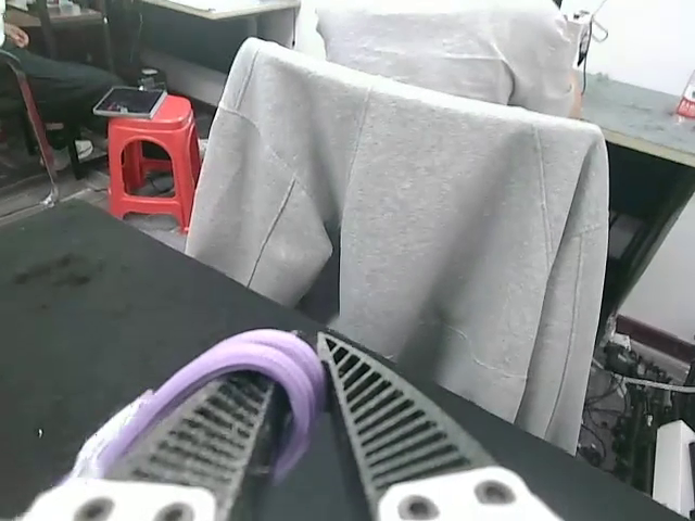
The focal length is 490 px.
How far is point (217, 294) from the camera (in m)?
0.592
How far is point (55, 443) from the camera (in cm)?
42.6
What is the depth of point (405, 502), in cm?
7.8
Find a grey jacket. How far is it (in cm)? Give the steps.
Position in the image: (459, 211)
Endpoints: (198, 191), (601, 293)
Apparent span = sqrt((601 - 198)^2 + (293 - 191)^2) = 416 px
Real span: about 53.0 cm
Depth = focal length * real span / apparent span = 490 * 53.0 / 416 = 62.4 cm
